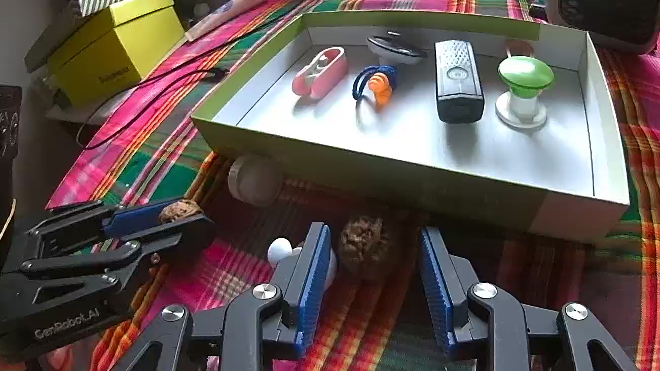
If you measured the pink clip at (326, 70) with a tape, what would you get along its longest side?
0.05 metres
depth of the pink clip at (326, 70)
0.22 metres
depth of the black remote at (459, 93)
0.16 metres
